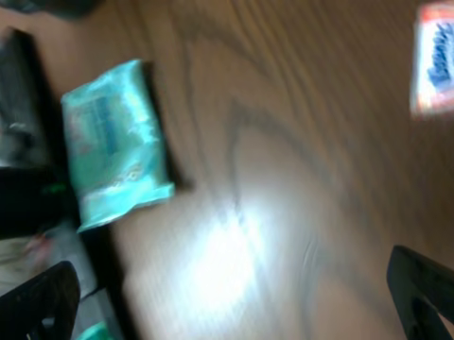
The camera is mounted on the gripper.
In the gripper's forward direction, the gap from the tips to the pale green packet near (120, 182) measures 0.139 m.
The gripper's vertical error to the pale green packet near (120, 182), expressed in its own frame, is 0.037 m down.
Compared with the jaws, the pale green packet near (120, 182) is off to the left.
